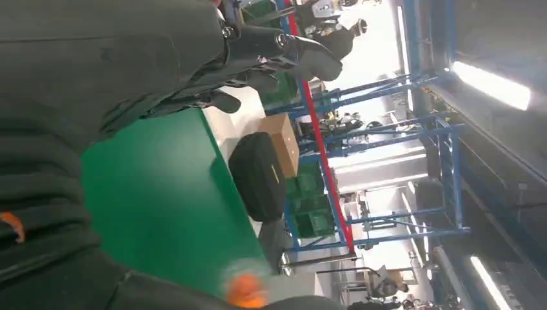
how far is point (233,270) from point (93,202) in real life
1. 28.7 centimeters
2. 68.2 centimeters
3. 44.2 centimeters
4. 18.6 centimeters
3.
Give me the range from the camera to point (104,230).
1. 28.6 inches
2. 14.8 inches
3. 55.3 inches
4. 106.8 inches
2.
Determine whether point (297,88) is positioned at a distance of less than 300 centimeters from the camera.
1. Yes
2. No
1.
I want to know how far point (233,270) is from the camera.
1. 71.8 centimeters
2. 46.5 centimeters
1.
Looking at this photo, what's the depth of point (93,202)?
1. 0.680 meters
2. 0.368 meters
2.
